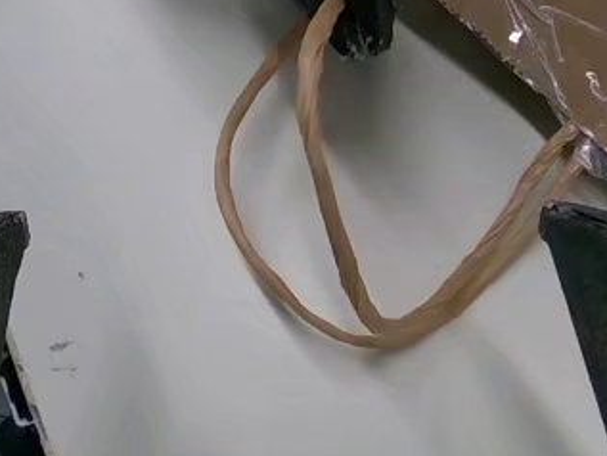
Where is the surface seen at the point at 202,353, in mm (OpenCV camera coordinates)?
(-24, 30, 183)

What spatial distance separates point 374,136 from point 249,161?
3.4 centimetres

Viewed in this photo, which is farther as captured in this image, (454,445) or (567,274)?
(454,445)

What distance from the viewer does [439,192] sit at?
201 millimetres

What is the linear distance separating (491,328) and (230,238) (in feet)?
0.22

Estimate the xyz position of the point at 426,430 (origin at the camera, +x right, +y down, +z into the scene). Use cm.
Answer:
(2.7, 4.5, 17.9)

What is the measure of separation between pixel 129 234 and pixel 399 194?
7.1 cm

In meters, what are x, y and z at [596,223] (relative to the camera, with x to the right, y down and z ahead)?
(0.035, -0.001, 0.096)

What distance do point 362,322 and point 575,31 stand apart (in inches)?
3.51

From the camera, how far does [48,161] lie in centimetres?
20.3

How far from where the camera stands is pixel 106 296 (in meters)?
0.19

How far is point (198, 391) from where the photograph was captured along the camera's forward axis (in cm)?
17.9

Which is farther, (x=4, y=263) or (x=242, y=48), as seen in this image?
(x=242, y=48)

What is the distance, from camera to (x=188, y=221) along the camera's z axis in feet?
0.64

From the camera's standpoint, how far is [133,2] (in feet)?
0.74

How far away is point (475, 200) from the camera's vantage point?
0.20 m

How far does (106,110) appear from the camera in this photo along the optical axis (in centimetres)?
20.9

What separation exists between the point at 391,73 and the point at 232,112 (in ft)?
0.15

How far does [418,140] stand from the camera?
8.11 inches

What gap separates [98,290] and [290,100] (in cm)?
7.3

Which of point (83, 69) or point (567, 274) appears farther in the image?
point (83, 69)
